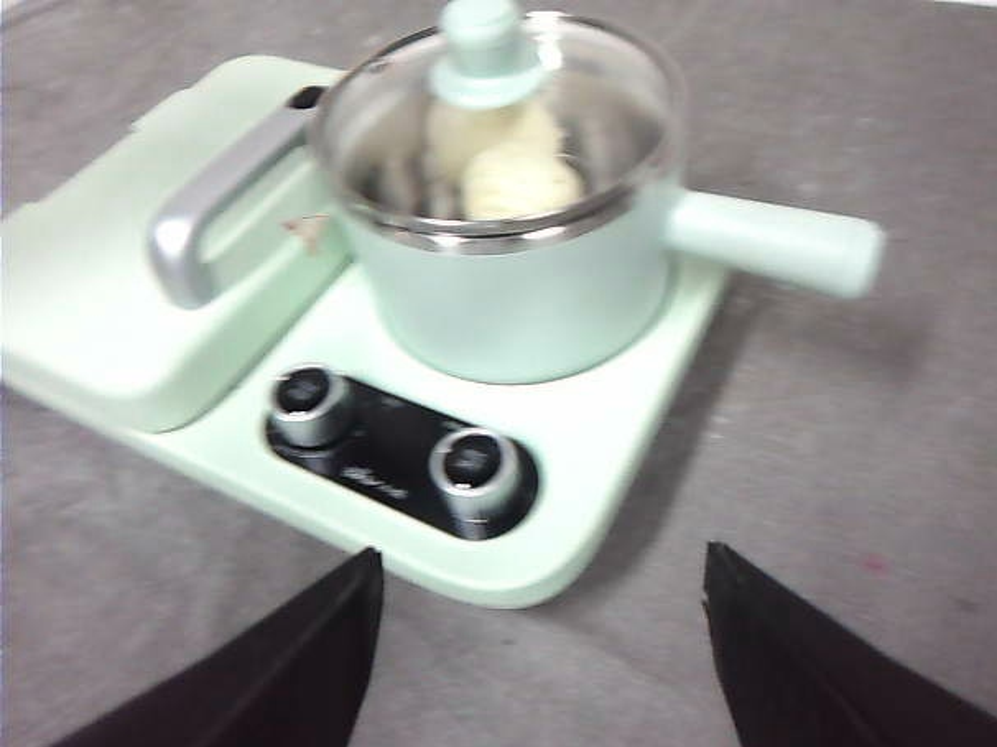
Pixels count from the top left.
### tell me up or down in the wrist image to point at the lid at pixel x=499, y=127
up

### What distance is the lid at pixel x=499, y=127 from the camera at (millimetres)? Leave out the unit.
344

